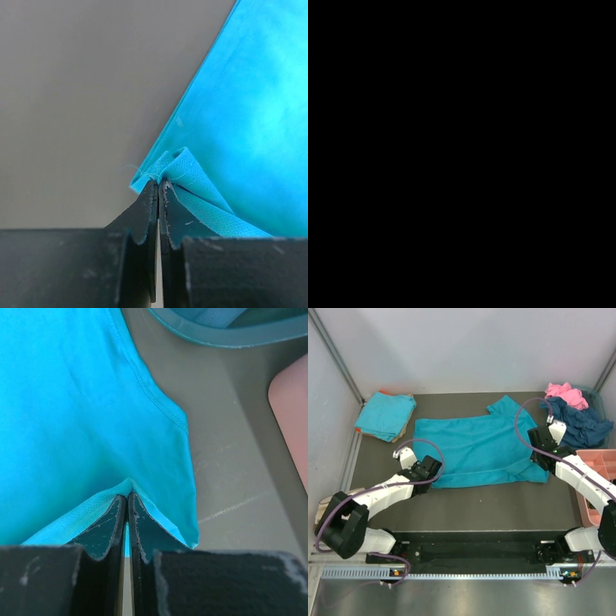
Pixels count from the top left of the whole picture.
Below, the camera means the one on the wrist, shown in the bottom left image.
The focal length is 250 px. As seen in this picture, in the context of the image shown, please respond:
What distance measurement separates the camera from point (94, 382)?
24.6 centimetres

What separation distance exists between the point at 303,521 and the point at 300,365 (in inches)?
6.24

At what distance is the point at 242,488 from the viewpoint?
0.262m

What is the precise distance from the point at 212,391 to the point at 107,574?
239 millimetres

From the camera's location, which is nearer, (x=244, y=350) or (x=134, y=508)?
(x=134, y=508)

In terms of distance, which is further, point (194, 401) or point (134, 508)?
point (194, 401)

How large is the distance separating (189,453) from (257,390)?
9.3cm

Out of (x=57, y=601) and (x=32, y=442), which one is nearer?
(x=57, y=601)

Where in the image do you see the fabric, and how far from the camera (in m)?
(44, 404), 0.244 m

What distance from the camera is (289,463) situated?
0.263 meters

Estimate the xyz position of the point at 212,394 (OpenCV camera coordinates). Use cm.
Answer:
(5.8, -6.7, 25.5)

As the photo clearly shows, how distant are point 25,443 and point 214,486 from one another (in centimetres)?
19.8

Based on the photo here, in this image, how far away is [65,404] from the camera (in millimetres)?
244

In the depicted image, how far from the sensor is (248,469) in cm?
26.1

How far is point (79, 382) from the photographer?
0.802 ft

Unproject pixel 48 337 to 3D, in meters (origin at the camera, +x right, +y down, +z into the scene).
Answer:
(-0.105, -0.124, 0.241)

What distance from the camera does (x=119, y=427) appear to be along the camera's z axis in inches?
9.78

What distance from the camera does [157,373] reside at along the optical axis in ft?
0.825
